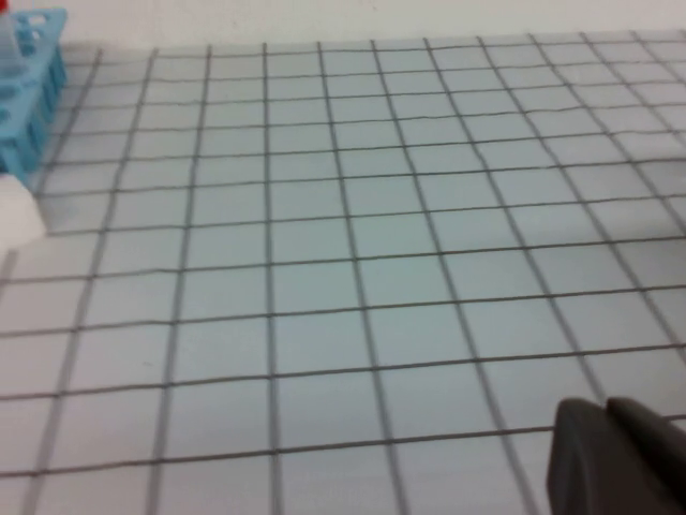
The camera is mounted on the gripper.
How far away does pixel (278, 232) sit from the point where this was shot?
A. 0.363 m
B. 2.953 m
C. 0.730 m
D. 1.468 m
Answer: A
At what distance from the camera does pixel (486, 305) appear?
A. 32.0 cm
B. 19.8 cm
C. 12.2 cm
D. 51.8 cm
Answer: A
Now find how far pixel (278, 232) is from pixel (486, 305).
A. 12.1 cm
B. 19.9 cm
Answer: A
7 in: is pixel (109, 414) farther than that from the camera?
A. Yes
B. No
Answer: A
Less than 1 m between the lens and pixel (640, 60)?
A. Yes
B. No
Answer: A
